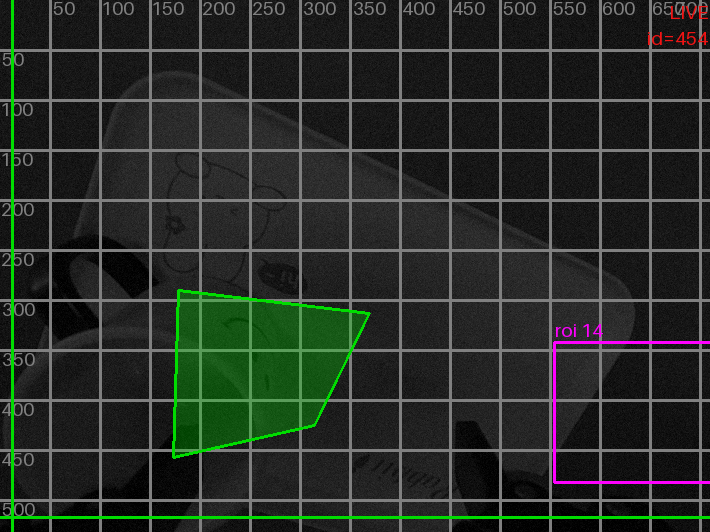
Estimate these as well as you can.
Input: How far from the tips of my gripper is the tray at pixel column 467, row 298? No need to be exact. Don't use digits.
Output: One hundred twenty-three millimetres.
